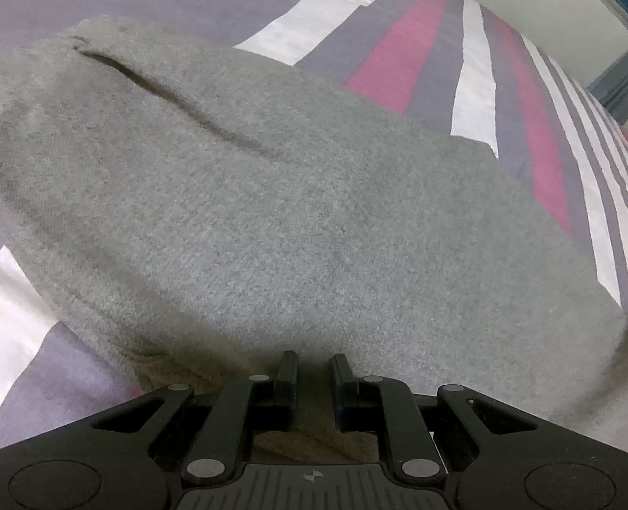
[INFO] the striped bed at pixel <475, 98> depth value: 34.3 centimetres
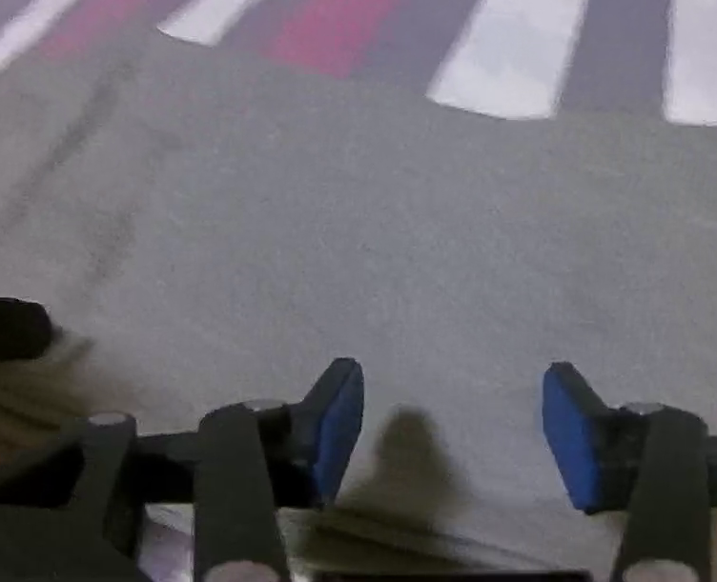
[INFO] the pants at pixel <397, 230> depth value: 24.6 centimetres
